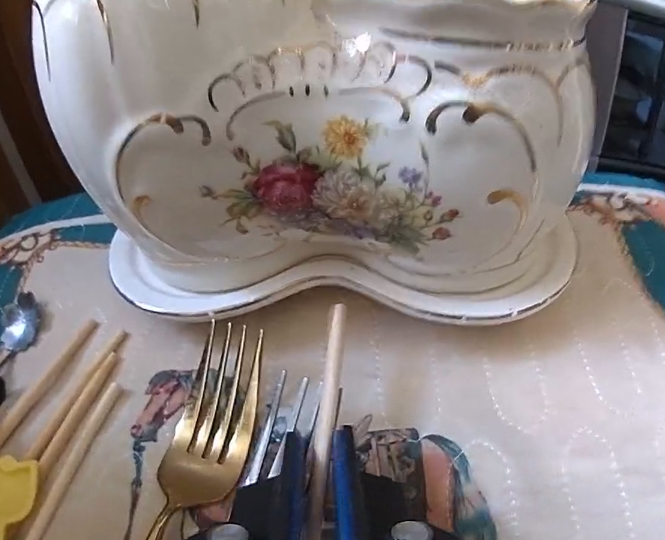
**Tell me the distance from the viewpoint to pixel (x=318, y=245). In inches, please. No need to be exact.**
6 inches

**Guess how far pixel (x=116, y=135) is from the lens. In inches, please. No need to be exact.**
4 inches

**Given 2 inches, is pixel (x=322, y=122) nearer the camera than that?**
No

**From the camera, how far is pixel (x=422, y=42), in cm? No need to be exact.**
9 centimeters

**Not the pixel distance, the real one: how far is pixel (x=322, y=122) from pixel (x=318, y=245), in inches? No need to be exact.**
2 inches

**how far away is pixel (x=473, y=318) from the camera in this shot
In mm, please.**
141 millimeters

